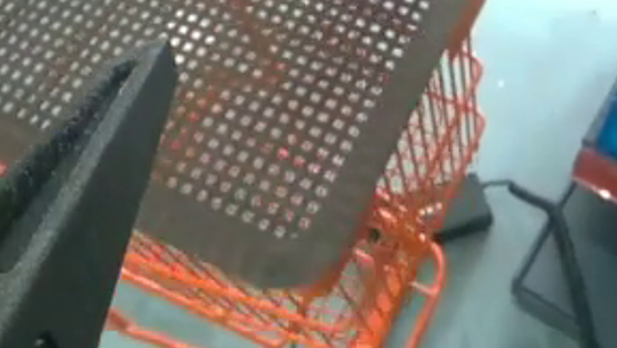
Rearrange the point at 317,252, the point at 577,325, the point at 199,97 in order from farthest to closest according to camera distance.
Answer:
the point at 577,325
the point at 199,97
the point at 317,252

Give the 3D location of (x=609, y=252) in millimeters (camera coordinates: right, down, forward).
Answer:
(452, 119, 1019)

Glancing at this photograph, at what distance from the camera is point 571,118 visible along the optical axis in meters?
1.181

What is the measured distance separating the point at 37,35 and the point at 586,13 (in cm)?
107.5

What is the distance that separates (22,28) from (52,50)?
0.031 metres

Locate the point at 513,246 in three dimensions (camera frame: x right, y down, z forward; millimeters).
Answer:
(330, 116, 1108)

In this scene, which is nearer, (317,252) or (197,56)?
(317,252)

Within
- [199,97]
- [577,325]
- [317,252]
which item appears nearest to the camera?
[317,252]

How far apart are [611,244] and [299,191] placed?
77.2cm

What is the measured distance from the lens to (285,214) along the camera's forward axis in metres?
0.406

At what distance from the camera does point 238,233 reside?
345 millimetres

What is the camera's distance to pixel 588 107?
1.186 metres

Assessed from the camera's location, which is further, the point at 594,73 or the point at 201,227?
the point at 594,73

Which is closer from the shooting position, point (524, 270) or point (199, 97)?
point (199, 97)

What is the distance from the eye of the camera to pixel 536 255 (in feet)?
3.369

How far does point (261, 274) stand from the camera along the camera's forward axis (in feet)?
1.089

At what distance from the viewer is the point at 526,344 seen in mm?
1044

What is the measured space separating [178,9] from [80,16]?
0.066 metres

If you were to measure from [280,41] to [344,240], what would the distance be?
0.615 feet

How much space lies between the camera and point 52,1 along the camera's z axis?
0.500 meters

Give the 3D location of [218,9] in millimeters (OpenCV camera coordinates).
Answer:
(-61, -114, 486)

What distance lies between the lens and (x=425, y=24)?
0.374m

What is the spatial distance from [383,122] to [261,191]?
0.327ft
